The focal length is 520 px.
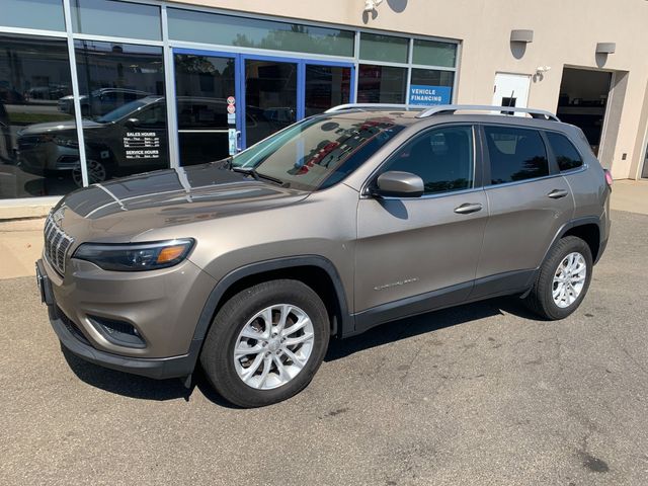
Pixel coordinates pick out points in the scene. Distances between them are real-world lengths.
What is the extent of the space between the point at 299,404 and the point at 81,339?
4.34 feet

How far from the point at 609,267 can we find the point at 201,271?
5485mm

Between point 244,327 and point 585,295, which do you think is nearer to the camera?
point 244,327

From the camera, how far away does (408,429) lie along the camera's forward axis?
2979 millimetres

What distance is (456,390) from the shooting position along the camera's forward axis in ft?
11.2

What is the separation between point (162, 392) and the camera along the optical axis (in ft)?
10.6

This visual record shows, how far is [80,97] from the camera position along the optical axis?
704cm

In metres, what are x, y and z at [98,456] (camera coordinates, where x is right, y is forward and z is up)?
(-1.16, 2.66, -1.10)

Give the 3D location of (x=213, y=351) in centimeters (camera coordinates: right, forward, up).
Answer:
(-61, 285, -60)

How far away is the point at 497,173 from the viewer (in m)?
3.91

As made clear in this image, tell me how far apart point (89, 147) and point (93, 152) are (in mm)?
88

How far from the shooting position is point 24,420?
2.91 m

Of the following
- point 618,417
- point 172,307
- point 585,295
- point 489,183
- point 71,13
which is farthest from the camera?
point 71,13

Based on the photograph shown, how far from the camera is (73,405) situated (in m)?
3.07

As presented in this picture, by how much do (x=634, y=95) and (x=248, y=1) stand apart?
10950 mm

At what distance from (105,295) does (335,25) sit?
24.5 ft

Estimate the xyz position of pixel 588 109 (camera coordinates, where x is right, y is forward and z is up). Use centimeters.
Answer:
(816, 1589, 411)

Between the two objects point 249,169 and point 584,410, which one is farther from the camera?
point 249,169

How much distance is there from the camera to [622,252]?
7.05 meters

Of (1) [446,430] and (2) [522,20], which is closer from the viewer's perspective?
(1) [446,430]

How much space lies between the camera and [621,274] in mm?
6016

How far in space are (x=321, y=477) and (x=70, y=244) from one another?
6.00ft

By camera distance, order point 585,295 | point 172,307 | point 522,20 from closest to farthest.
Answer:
point 172,307, point 585,295, point 522,20
